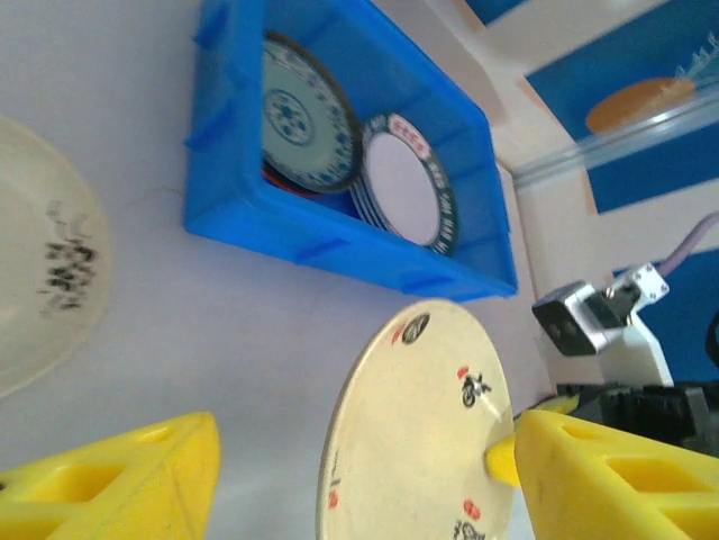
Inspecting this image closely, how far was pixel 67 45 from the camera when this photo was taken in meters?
0.278

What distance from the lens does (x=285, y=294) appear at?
363 millimetres

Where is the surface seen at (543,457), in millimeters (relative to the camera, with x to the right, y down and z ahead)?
(34, 35, 81)

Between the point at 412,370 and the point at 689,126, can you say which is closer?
the point at 412,370

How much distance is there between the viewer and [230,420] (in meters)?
0.297

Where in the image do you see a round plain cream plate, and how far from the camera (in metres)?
[45,270], 0.233 metres

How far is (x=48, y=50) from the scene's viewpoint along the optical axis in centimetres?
26.9

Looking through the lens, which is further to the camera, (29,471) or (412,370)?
(412,370)

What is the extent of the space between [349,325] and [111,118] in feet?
0.817

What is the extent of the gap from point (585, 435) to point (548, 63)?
27.04 inches

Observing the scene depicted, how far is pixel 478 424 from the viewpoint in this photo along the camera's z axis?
24.1cm

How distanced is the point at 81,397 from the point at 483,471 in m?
0.222

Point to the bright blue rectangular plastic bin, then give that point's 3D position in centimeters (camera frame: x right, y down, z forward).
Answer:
[292,243], at (-5.0, -1.9, 33.0)

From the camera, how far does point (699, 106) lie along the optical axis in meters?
0.730

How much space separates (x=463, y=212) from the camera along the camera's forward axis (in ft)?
1.795

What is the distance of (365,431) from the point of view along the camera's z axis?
0.597 feet

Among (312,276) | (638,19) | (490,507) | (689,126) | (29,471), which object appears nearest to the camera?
(29,471)

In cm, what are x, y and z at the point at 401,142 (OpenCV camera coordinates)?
(4.8, -14.7, 51.2)

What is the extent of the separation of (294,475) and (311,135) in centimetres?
27.9
